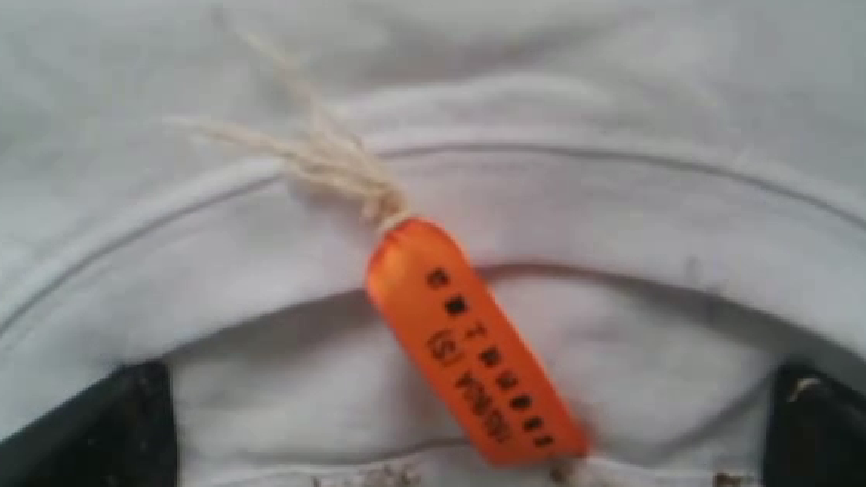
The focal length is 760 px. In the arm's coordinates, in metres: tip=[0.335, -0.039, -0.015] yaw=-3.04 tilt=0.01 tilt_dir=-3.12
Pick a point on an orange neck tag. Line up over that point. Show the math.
Orange neck tag: pixel (470, 349)
Spot straight below the gripper: (477, 422)
Error right in the picture ~ -0.002 m
Error up in the picture ~ 0.021 m
Picture right, in the arm's axes = (cos(yaw), sin(yaw)) = (cos(-3.04), sin(-3.04)) = (-0.995, -0.101)
Picture up, in the arm's axes = (-sin(yaw), cos(yaw)) = (0.101, -0.995)
Move = error right * picture right + error up * picture up = -0.002 * (-0.995, -0.101) + 0.021 * (0.101, -0.995) = (0.004, -0.021) m
Target = tip + move = (0.335, -0.039) + (0.004, -0.021) = (0.339, -0.060) m
Length of the move = sqrt(0.004**2 + (-0.021)**2) = 0.021 m
Already lined up (within 0.02 m)? 0.021 >= 0.02, so no
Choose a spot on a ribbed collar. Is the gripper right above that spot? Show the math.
Ribbed collar: pixel (594, 201)
Spot straight below the gripper: (477, 422)
Error right in the picture ~ 0.016 m
Error up in the picture ~ 0.037 m
Picture right, in the arm's axes = (cos(yaw), sin(yaw)) = (cos(-3.04), sin(-3.04)) = (-0.995, -0.101)
Picture up, in the arm's axes = (-sin(yaw), cos(yaw)) = (0.101, -0.995)
Move = error right * picture right + error up * picture up = 0.016 * (-0.995, -0.101) + 0.037 * (0.101, -0.995) = (-0.012, -0.038) m
Target = tip + move = (0.335, -0.039) + (-0.012, -0.038) = (0.323, -0.077) m
Length of the move = sqrt((-0.012)**2 + (-0.038)**2) = 0.040 m
Lined up (within 0.02 m)? 0.040 >= 0.02, so no
